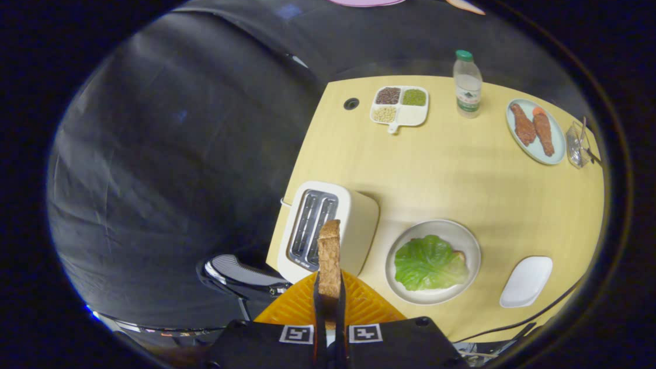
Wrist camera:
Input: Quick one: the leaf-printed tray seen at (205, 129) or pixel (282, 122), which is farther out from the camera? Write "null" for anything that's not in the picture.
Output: null
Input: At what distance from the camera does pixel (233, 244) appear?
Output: 795 millimeters
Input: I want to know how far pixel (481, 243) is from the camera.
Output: 281 millimeters
